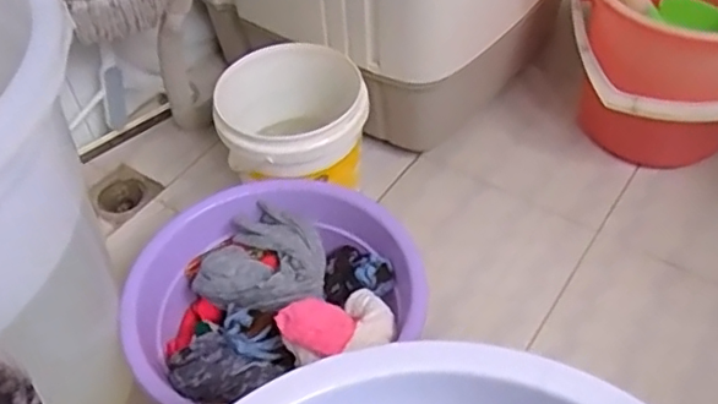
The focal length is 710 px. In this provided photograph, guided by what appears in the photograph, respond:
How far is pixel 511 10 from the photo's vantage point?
40.05 inches

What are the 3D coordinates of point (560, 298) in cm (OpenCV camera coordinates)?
(27.2, 13.0, 95.8)

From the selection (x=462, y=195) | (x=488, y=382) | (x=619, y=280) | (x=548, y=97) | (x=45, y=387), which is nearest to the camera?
(x=488, y=382)

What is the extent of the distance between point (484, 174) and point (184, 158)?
1.577 feet

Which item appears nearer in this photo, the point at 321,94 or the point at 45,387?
the point at 45,387

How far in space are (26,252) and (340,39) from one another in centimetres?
55.3

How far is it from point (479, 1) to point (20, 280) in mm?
665

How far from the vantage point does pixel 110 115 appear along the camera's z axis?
114.0 cm

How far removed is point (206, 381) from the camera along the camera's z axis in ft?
2.545

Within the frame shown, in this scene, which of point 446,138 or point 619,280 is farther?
point 446,138

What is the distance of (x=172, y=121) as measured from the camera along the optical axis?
120.9 centimetres

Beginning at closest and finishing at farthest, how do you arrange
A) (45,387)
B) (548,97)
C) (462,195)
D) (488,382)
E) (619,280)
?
(488,382) → (45,387) → (619,280) → (462,195) → (548,97)

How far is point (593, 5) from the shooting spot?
966 mm

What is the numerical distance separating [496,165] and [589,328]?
0.285m

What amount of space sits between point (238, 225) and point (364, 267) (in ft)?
0.576

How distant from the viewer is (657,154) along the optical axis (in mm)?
1088

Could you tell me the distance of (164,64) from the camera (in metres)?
1.056

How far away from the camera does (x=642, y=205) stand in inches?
40.99

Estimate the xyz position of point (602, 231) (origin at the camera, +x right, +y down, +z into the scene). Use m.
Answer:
(0.348, 0.043, 1.013)

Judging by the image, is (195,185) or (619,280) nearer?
(619,280)

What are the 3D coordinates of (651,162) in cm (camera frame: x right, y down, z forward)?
(44.9, -6.1, 108.9)

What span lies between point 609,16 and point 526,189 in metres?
0.268

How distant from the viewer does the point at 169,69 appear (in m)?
1.065
